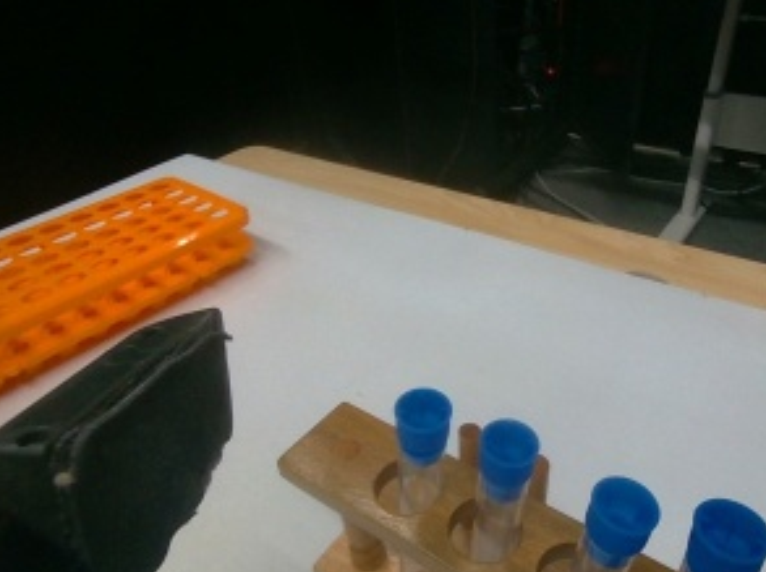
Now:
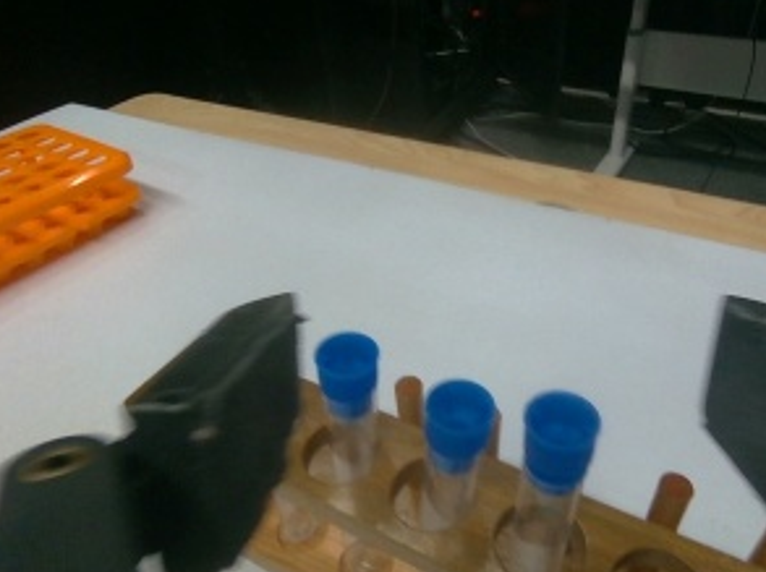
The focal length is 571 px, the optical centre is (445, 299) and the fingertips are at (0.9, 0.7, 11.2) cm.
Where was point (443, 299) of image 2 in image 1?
[530, 365]
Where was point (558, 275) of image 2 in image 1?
[653, 350]
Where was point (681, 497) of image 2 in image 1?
out of view
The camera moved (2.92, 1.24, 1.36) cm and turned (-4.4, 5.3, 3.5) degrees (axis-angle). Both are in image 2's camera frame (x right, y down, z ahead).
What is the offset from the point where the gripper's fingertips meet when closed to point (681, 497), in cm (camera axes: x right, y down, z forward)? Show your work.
In image 1: out of view, so can't triangulate
Depth: about 15.8 cm
Right of the camera = (x - centre x) * depth / focal length = (681 - 445) * 15.8 / 571 = 6.5 cm
Down from the camera = (y - centre y) * depth / focal length = (497 - 299) * 15.8 / 571 = 5.5 cm
From the fingertips = (right, down, depth) - fingertips = (6.5, 5.5, 15.8) - (0.9, 0.7, 11.2) = (5.6, 4.8, 4.6) cm
Is that point where the fingertips would close? no
